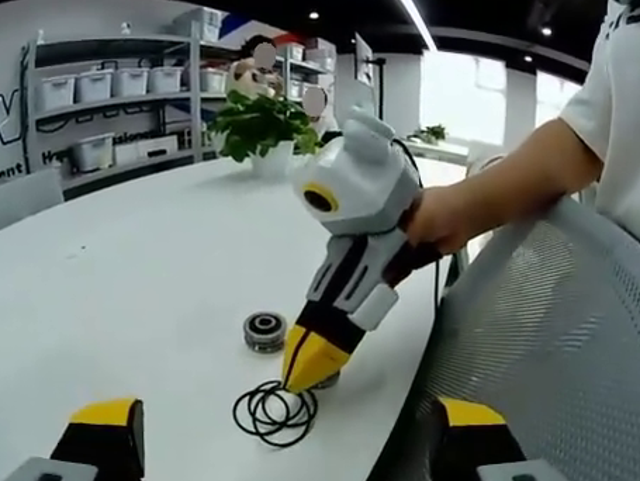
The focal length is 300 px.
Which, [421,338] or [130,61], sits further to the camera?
[130,61]

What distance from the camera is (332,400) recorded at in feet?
0.704

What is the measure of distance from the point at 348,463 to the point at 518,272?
0.235 meters

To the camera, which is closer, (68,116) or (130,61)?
(68,116)

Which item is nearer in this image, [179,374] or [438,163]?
[179,374]

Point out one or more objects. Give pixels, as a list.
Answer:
- rings (274, 414)
- mesh office chair (560, 349)

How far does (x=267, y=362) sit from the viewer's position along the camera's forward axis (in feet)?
0.819

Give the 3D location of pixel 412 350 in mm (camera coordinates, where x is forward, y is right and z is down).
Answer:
(270, 93, 107)

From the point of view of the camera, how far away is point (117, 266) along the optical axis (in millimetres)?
392

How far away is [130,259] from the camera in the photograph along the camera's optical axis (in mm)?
418

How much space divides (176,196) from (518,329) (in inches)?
33.22

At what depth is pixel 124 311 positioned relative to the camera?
0.964ft

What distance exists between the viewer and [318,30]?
13.819 ft

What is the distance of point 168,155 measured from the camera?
2181 mm

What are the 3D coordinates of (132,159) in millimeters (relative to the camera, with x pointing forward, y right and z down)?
(2080, -1546, -720)

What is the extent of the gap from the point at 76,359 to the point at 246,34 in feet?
13.977

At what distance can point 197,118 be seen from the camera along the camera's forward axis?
2.326m

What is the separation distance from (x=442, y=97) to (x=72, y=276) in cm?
577.0
